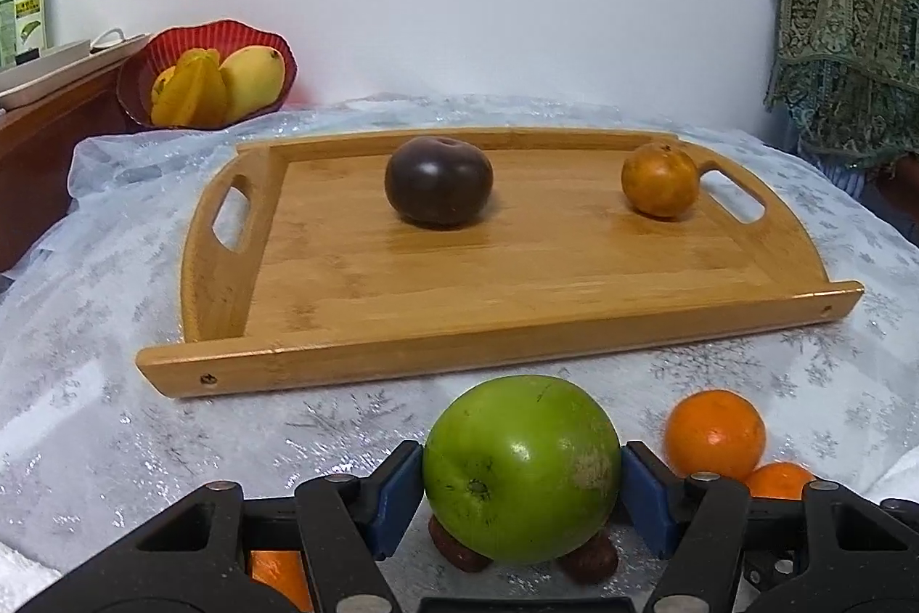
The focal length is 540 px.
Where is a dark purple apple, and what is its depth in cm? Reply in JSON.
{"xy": [438, 182], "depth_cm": 29.8}
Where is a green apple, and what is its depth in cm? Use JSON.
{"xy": [522, 460], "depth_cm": 12.3}
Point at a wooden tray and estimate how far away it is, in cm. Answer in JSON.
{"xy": [329, 290], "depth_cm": 26.2}
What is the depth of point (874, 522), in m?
0.075
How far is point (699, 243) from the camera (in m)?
0.338
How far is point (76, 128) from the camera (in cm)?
38.4
